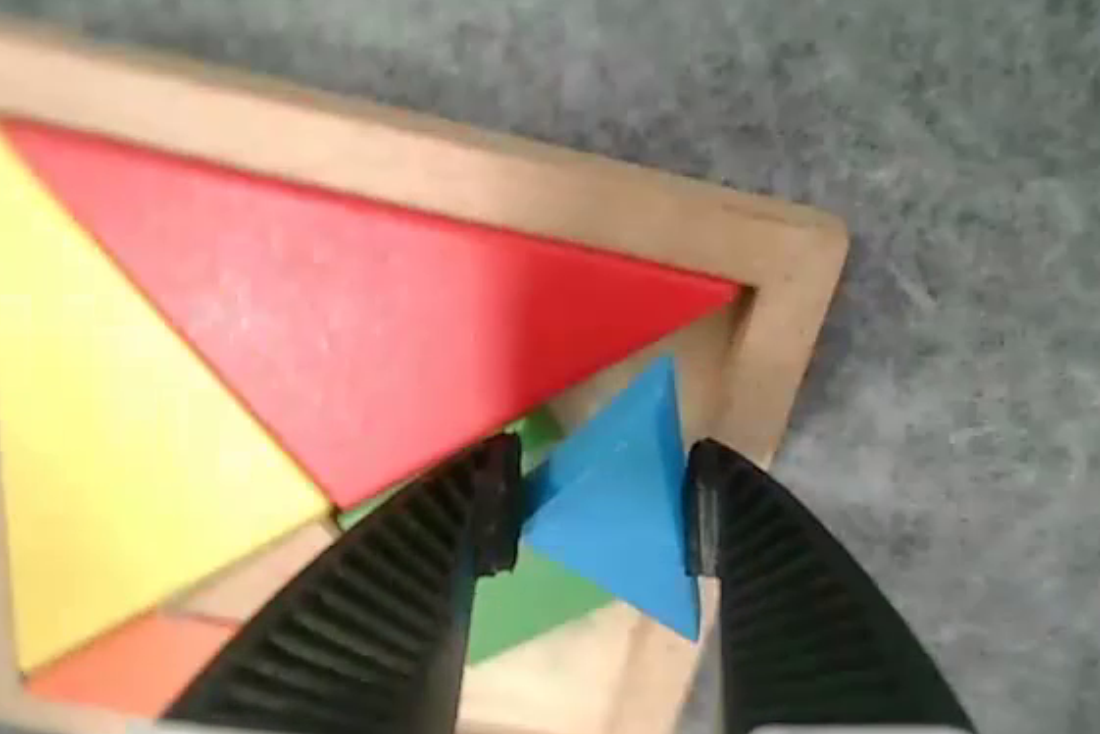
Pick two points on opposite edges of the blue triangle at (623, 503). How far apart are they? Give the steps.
True size ≈ 2.0 cm
Edge pixels: (529, 513), (681, 498)
Size in the image = √((681 - 529)² + (513 - 498)²) = 153 px
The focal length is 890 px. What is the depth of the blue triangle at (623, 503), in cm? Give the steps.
Depth = focal length · true size / size in the image = 890 · 2.0 / 153 = 11.6 cm
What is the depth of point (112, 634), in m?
0.153
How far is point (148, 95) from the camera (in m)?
0.113
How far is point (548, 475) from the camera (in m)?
0.121
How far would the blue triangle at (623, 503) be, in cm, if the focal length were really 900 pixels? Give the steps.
Depth = focal length · true size / size in the image = 900 · 2.0 / 153 = 11.8 cm
